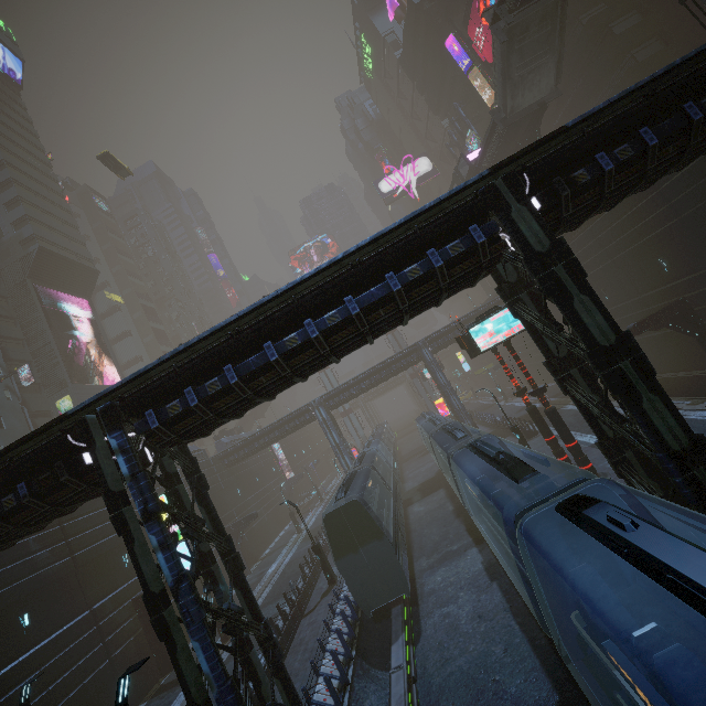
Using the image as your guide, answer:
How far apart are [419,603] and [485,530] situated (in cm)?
676

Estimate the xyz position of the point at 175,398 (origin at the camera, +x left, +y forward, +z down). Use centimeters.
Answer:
(541, 1078, 140)

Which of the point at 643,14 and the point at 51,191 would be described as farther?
the point at 51,191

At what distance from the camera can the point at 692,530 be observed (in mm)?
9391

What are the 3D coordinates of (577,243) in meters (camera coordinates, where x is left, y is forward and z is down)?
(-17.41, 27.38, -8.51)

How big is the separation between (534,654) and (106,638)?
75.2ft

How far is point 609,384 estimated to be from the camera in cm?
909

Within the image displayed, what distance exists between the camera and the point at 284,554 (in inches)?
1353

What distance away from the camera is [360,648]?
14602mm

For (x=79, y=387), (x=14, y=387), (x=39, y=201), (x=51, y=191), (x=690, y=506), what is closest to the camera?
(x=690, y=506)

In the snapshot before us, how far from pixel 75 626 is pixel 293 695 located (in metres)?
15.5

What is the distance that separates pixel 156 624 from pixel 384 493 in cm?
1656

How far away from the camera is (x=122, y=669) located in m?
20.2

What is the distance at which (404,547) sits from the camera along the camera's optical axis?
64.0 feet

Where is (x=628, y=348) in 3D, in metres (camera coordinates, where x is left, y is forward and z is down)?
(-7.09, 9.09, -0.13)

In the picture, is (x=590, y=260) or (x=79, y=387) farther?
(x=79, y=387)

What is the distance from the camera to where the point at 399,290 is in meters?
9.94

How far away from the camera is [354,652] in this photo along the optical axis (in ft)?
46.3

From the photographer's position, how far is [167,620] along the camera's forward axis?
377 inches

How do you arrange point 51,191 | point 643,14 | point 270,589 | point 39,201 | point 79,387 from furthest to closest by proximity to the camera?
1. point 51,191
2. point 39,201
3. point 79,387
4. point 643,14
5. point 270,589

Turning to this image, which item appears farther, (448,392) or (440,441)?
(448,392)

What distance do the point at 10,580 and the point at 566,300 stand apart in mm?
27153

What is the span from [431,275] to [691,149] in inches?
326
